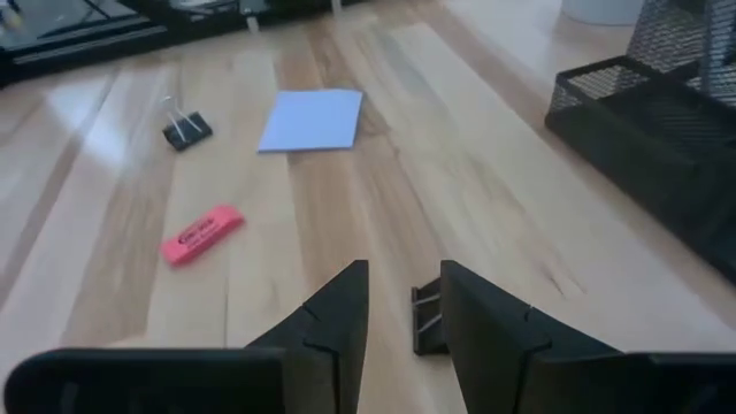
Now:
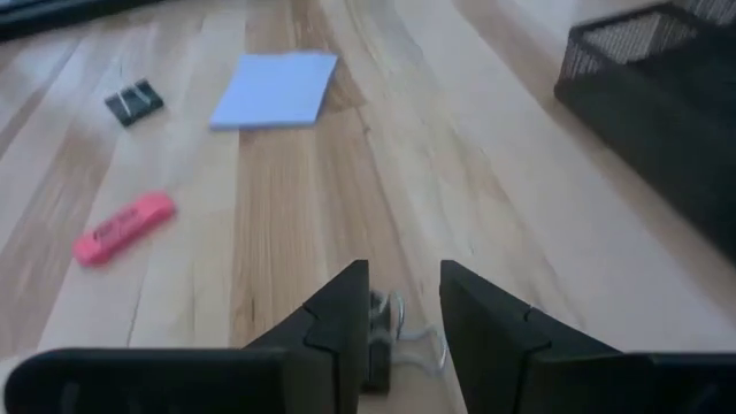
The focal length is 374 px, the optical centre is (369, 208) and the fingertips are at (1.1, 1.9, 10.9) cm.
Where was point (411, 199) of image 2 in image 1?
[442, 207]
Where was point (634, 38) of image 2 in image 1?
[602, 80]
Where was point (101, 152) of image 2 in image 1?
[162, 173]
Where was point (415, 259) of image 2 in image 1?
[455, 255]
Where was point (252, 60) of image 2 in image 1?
[288, 96]
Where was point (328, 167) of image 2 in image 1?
[370, 182]
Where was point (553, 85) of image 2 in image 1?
[544, 116]
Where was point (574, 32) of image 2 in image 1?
[560, 76]
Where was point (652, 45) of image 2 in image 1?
[616, 86]
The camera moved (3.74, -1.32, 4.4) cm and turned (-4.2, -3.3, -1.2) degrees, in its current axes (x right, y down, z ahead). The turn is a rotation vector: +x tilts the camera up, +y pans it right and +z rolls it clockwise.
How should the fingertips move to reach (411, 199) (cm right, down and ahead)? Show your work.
Match in image 1: (442, 207)
Lens distortion: small
With the camera's turn undone = (442, 207) rotated by (4.2, 3.3, 1.2) degrees = (465, 181)
Parallax in x = 465 - 411 = 54 px
Pixels from centre = 465 - 369 = 96 px
Depth = (focal length * move right - pixels from centre * move ahead) / parallax = (374 * 3.74 - 96 * 4.4) / 54 = (1398.76 - 422.4) / 54 = 976.36 / 54 = 18.1 cm
Right of the camera = (x - centre x) * depth / focal length = (411 - 369) * 18.1 / 374 = 2.0 cm
Down from the camera = (y - centre y) * depth / focal length = (199 - 208) * 18.1 / 374 = -0.4 cm
Offset = (right, down, depth) - fingertips = (2.0, -0.4, 18.1) - (1.1, 1.9, 10.9) = (0.9, -2.3, 7.2) cm
Would the fingertips close on that exact spot? no
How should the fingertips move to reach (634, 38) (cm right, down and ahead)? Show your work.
Match in image 1: (602, 80)
Lens distortion: small
With the camera's turn undone = (602, 80) rotated by (4.2, 3.3, 1.2) degrees = (644, 48)
Parallax in x = 644 - 634 = 10 px
Pixels from centre = 644 - 369 = 275 px
Depth = (focal length * move right - pixels from centre * move ahead) / parallax = (374 * 3.74 - 275 * 4.4) / 10 = (1398.76 - 1210) / 10 = 188.76 / 10 = 18.9 cm
Right of the camera: about 13.5 cm
Down from the camera: about -8.8 cm
Offset = (right, down, depth) - fingertips = (13.5, -8.8, 18.9) - (1.1, 1.9, 10.9) = (12.4, -10.7, 8.0) cm
Would the fingertips close on that exact spot? no
